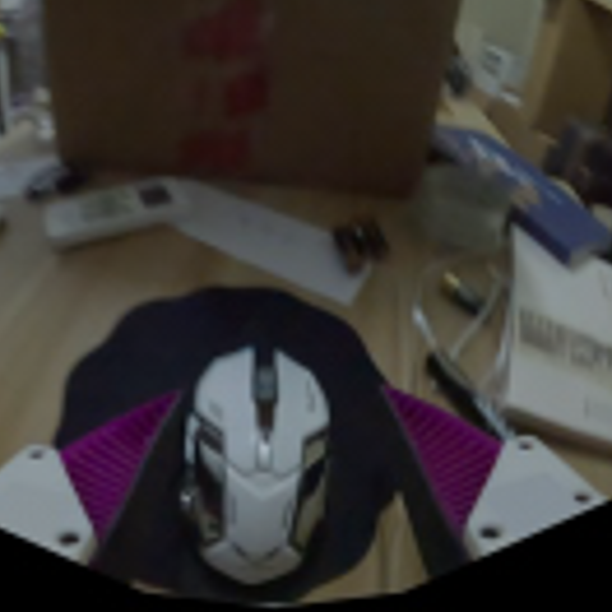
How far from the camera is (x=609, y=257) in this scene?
40.8cm

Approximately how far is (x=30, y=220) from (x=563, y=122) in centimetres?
213.5

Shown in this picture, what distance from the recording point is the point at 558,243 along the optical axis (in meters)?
0.349

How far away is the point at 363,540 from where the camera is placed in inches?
7.14

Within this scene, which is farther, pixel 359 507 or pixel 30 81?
pixel 30 81

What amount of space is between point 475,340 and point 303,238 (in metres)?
0.170

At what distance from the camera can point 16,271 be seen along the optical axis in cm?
27.3

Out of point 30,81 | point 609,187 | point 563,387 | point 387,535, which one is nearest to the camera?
point 387,535

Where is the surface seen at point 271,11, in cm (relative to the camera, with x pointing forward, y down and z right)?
(28.0, -25.0, -2.6)

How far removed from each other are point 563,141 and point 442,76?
57.52 inches

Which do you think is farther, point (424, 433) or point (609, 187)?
point (609, 187)

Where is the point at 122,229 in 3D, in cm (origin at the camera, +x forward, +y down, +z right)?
(31.9, -6.2, -15.7)

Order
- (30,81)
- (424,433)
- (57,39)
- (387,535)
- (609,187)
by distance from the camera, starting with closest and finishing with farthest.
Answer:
1. (424,433)
2. (387,535)
3. (57,39)
4. (30,81)
5. (609,187)

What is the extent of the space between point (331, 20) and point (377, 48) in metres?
0.050

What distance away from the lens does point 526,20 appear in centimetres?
243.6

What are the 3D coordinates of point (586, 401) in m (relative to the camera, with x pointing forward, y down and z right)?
(0.236, 0.079, 0.205)

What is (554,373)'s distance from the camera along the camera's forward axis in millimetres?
252

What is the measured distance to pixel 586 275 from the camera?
0.345m

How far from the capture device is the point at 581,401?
235mm

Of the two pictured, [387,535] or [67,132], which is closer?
[387,535]

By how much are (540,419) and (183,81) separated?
1.332 ft

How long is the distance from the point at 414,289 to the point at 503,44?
3.562m

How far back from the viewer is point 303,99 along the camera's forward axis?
1.129 feet
